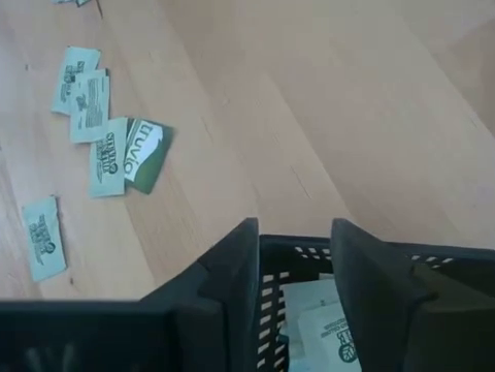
Input: Along the direction of approach, how far does the black tray located at (491, 271) lie ahead of the tips in cm?
Output: around 2.4cm
Input: What lateral and vertical jog brings the TCP onto the line toward the black tray located at (491, 271) in cm?
Output: right by 8.7cm, down by 2.8cm
